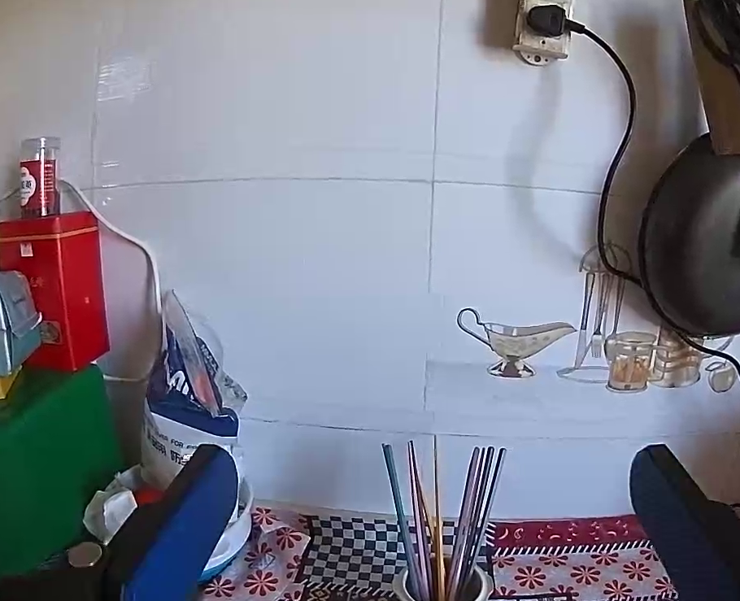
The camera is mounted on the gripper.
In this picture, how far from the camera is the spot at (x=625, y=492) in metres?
Close to 0.573 m.
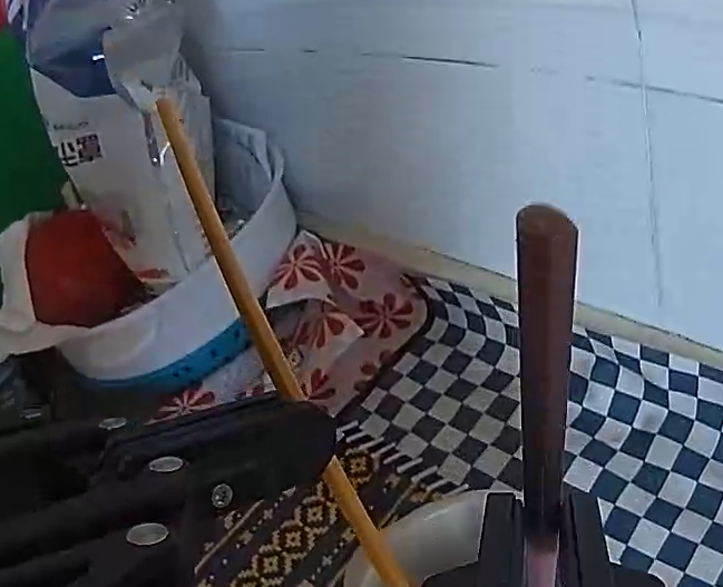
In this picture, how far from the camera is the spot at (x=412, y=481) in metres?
Close to 0.347 m.
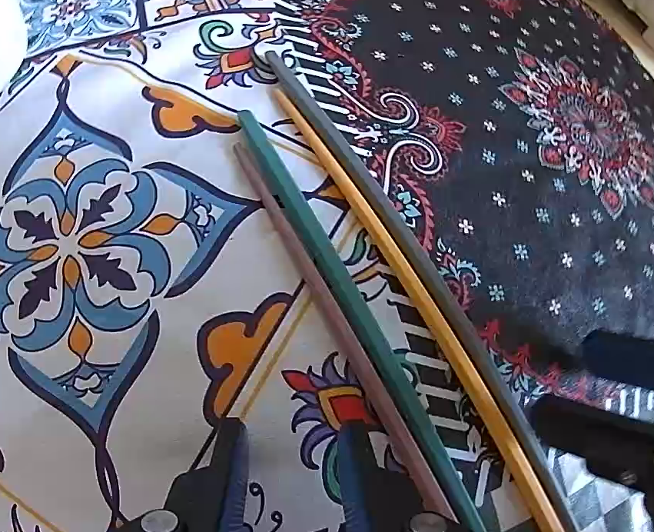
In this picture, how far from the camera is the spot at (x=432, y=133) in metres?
Close to 0.184 m.
